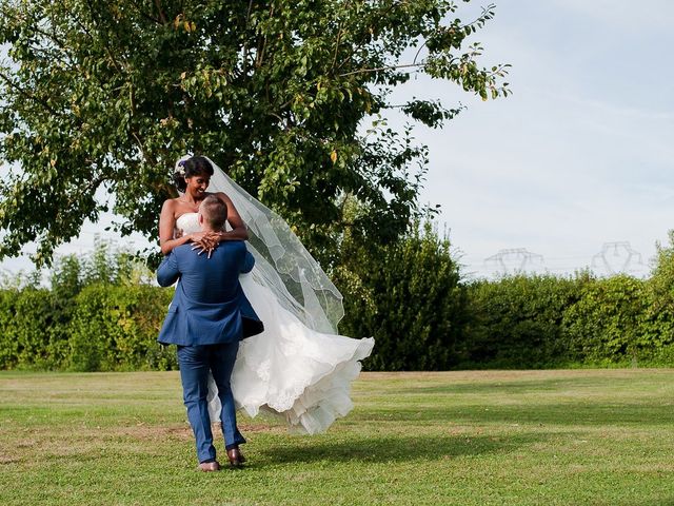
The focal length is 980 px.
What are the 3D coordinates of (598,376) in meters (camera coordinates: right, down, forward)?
(7.47, 3.53, 27.89)

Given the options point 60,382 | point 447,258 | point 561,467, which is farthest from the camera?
point 447,258

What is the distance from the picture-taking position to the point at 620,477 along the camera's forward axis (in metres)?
7.78

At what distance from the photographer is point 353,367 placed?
895 centimetres

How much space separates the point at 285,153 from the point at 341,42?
236cm

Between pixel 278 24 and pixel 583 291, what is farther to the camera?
pixel 583 291

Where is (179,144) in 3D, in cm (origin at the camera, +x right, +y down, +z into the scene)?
(-220, -151, 1363)

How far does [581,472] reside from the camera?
26.1ft

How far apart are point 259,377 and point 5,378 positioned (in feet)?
79.7

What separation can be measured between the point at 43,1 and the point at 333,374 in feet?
29.9

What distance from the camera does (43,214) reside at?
15172 mm

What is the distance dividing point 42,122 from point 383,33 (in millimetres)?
5393

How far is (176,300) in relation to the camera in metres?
8.52

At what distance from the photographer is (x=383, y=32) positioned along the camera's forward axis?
15.2 metres

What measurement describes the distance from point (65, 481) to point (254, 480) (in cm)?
150

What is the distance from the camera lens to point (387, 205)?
16.8 metres

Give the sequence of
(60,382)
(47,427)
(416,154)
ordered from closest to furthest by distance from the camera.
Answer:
(47,427)
(416,154)
(60,382)

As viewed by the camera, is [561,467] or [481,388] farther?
[481,388]

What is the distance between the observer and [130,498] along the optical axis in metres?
7.02

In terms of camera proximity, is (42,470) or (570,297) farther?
(570,297)

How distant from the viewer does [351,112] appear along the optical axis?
1426cm

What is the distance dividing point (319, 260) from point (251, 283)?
28.0 ft

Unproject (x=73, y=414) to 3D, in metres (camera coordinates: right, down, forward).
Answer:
(-4.11, 2.52, 15.23)
